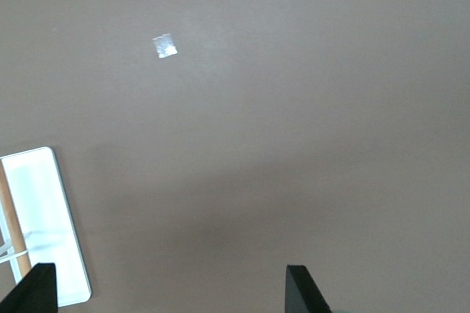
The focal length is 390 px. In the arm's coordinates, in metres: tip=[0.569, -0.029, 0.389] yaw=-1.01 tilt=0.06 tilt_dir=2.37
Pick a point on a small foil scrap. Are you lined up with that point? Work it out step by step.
Small foil scrap: at (164, 42)
Where the gripper would land: (206, 141)
Error right in the picture: about -0.058 m
Error up in the picture: about 0.141 m
Picture right, in the arm's axes = (cos(yaw), sin(yaw)) = (cos(-1.01), sin(-1.01)) = (0.532, -0.847)
Picture up, in the arm's axes = (-sin(yaw), cos(yaw)) = (0.847, 0.532)
Move = error right * picture right + error up * picture up = -0.058 * (0.532, -0.847) + 0.141 * (0.847, 0.532) = (0.089, 0.124) m
Goal = tip + move = (0.569, -0.029) + (0.089, 0.124) = (0.658, 0.095) m
Length of the move = sqrt(0.089^2 + 0.124^2) = 0.153 m
Lined up (within 0.02 m)? 0.153 >= 0.02, so no
